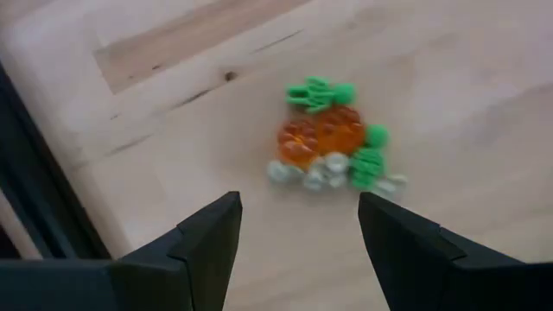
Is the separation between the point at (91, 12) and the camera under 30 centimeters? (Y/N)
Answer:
Y
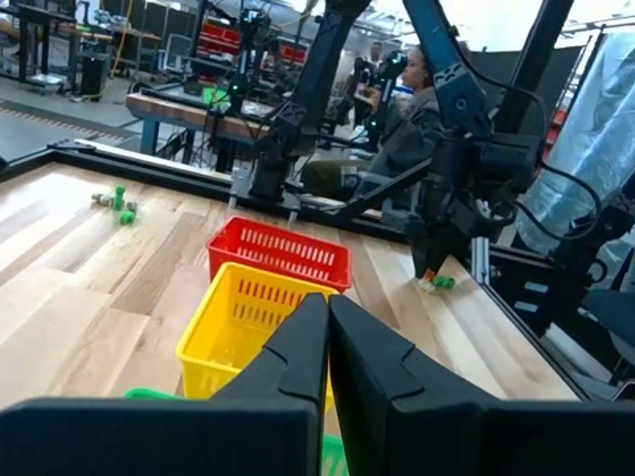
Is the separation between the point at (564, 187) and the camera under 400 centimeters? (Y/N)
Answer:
Y
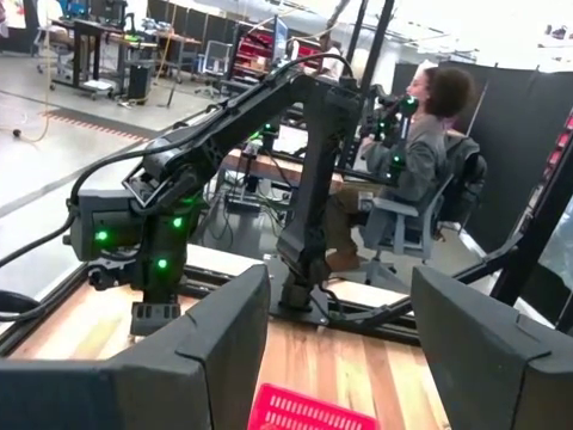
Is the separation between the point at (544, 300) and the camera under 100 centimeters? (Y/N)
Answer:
N
